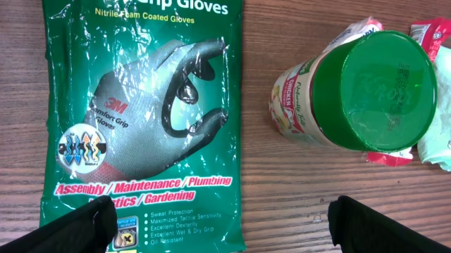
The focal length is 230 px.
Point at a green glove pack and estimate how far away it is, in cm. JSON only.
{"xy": [143, 55], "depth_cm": 15.5}
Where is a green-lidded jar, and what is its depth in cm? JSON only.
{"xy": [353, 102], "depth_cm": 11.6}
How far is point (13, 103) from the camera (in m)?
0.151
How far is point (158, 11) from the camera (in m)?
0.155
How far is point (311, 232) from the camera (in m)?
0.205
